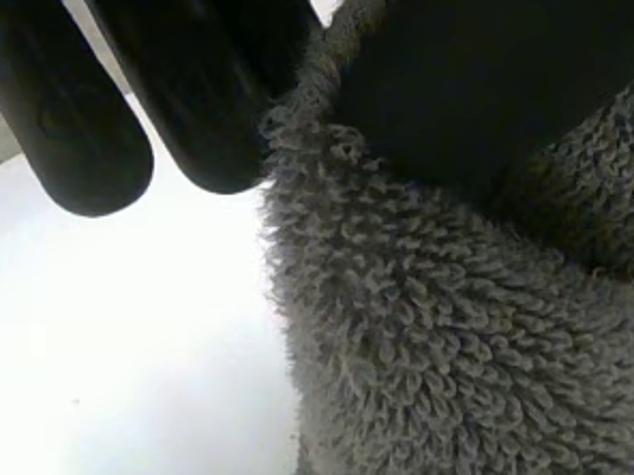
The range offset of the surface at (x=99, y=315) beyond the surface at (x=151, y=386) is 5.2 centimeters.
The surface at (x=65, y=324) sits 38.0 centimeters from the camera.
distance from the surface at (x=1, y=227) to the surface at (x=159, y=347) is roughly 22.0 centimeters
